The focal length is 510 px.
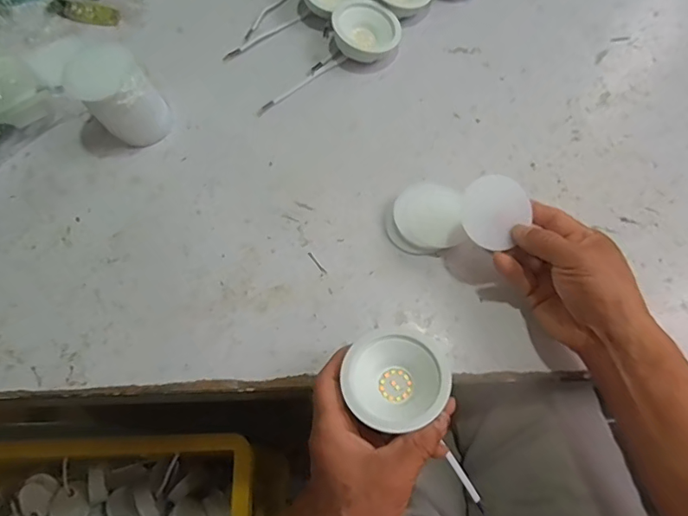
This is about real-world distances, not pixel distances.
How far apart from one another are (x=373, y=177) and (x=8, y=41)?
432mm

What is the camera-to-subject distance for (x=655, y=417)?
33.7 cm

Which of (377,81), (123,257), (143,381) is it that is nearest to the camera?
(143,381)

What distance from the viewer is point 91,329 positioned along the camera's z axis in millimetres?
437

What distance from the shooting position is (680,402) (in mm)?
327

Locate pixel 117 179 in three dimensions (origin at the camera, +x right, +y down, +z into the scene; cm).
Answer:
(-22.0, -7.6, 49.5)

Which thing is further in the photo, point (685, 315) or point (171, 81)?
point (171, 81)

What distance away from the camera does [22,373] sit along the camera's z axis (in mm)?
422

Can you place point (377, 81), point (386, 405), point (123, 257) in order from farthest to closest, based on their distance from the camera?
point (377, 81) > point (123, 257) > point (386, 405)

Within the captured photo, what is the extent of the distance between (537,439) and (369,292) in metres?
0.192

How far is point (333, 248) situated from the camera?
0.455 metres

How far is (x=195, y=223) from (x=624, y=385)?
1.222 ft

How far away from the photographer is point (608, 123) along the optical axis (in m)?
0.493

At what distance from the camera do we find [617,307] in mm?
340

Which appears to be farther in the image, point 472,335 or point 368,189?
point 368,189

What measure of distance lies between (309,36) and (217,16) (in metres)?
0.111

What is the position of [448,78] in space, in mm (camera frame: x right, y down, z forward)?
(107, -183, 519)

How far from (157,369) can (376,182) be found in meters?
0.254

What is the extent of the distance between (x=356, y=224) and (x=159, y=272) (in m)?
0.181

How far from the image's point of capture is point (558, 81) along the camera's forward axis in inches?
20.42

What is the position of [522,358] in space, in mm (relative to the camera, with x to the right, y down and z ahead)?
(144, 81, 411)

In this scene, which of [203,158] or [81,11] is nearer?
[203,158]

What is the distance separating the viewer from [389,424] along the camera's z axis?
32.6 cm
